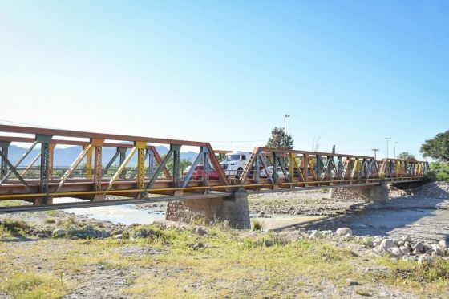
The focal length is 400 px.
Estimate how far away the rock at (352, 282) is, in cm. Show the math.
Edge pixels: (346, 281), (359, 282)
Physical span ≈ 28.2 cm
Span in the image = √((359 - 346)² + (282 - 281)²) = 13 px
Depth = focal length × physical span / span in the image = 400 × 28.2 / 13 = 867.7 cm
